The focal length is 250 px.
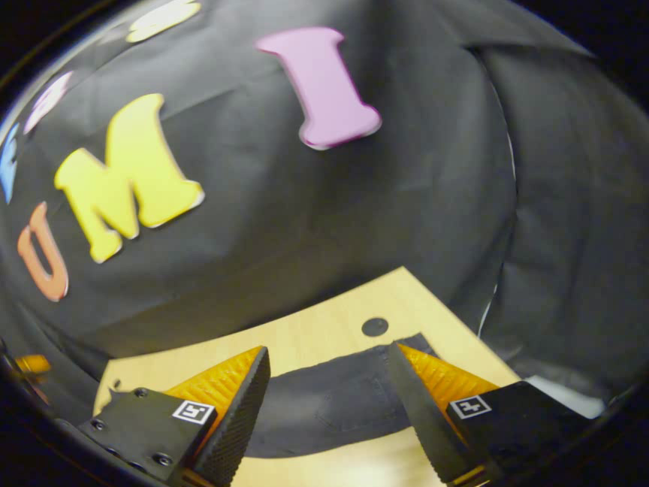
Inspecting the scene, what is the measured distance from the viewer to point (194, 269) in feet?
1.408

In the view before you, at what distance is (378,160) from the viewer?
16.92 inches

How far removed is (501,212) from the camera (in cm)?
49.7

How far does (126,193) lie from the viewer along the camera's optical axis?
343 millimetres

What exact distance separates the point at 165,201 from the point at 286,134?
0.844 ft

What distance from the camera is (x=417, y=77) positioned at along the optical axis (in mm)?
360

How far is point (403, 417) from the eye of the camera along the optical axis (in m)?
0.233

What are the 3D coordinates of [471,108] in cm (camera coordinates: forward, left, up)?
(38.8, -33.0, 35.0)

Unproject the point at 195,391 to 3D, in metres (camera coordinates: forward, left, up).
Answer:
(0.075, 0.057, -0.072)

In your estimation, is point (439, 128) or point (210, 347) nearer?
point (439, 128)

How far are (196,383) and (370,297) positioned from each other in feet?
1.503

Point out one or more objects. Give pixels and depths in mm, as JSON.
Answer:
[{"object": "tabletop", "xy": [332, 328], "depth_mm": 460}]

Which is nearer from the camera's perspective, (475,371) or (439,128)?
(475,371)

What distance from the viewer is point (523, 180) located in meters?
0.444

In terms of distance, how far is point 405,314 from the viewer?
1.407 ft

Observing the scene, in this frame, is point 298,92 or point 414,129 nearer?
point 298,92

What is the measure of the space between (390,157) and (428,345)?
39.4 cm

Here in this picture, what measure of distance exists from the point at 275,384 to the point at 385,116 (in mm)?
598
